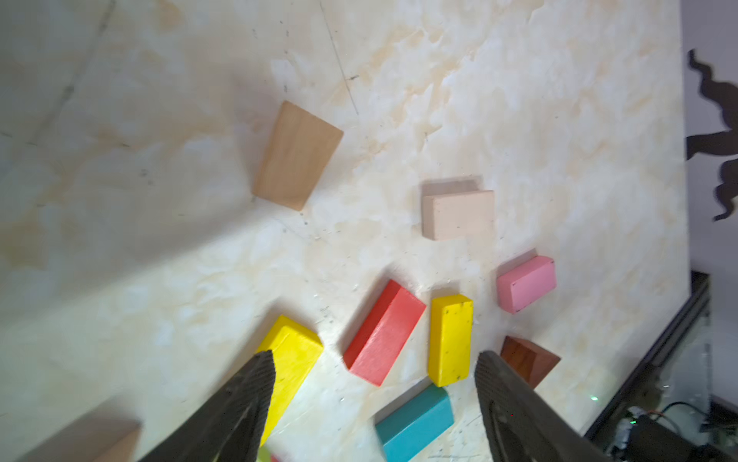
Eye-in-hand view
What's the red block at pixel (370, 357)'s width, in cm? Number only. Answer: 3.1
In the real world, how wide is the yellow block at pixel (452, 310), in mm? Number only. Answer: 32
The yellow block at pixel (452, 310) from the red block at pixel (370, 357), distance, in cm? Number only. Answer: 6.9
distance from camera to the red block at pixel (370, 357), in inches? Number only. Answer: 6.6
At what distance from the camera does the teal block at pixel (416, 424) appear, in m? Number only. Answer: 0.188
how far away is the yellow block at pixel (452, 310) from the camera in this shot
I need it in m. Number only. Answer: 0.193
